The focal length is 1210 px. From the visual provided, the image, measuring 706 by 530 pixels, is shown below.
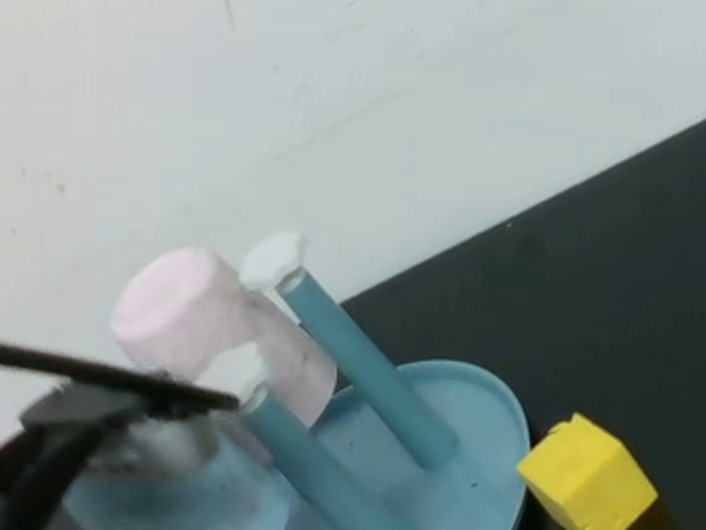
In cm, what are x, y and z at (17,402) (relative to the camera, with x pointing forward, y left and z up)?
(64.5, 17.5, -7.2)

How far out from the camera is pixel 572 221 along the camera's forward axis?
0.54m

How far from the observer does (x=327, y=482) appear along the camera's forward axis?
0.41 metres

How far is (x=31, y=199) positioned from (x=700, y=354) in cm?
30.9

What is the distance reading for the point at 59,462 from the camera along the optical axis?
0.32m

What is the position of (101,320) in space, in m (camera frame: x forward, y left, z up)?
(0.608, 0.124, -0.028)

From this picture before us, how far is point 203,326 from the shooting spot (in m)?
0.42

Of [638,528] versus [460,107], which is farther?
[460,107]

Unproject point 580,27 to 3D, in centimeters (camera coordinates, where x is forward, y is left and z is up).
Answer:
(51.8, -9.7, 10.1)

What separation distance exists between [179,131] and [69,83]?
0.05 meters

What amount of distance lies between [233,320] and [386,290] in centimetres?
16.3

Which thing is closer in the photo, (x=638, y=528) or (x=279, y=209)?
(x=638, y=528)

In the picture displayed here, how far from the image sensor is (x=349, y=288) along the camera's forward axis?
0.60 metres

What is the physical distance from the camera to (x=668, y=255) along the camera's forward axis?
48.2cm

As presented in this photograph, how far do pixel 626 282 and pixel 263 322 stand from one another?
15.2 centimetres

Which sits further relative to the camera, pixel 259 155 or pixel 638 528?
pixel 259 155

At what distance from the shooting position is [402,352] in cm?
53.5

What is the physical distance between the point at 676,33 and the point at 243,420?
261 mm

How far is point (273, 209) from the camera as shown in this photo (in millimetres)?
570

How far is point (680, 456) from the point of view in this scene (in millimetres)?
404

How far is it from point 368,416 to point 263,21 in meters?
0.17
